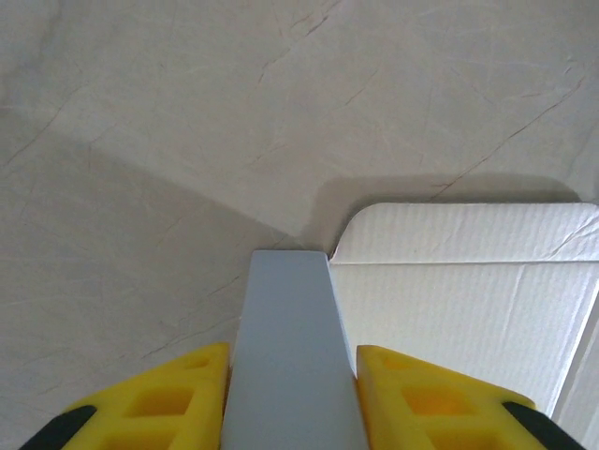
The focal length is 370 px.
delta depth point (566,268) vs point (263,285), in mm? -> 43
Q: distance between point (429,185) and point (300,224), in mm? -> 54
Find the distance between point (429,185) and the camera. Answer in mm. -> 149
